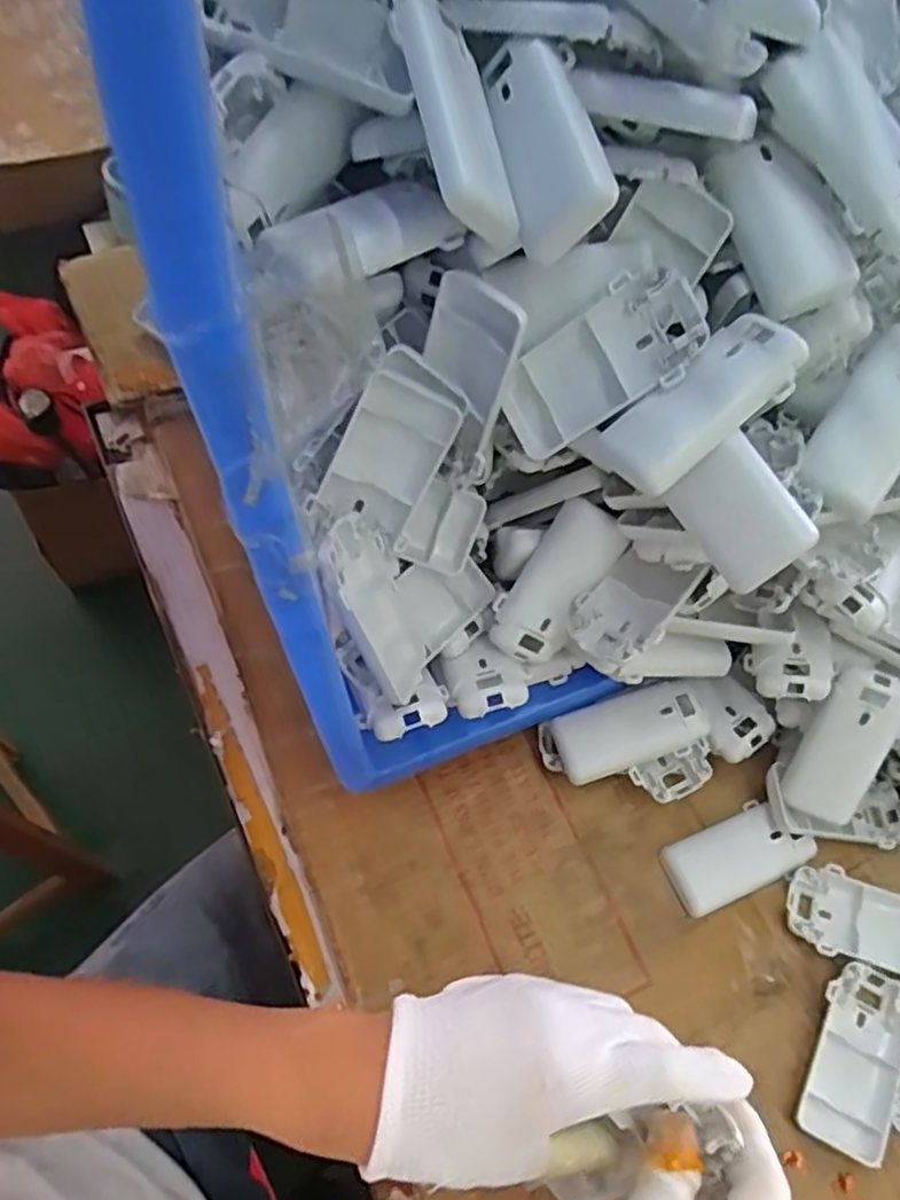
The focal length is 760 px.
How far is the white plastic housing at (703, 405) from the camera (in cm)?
33.1
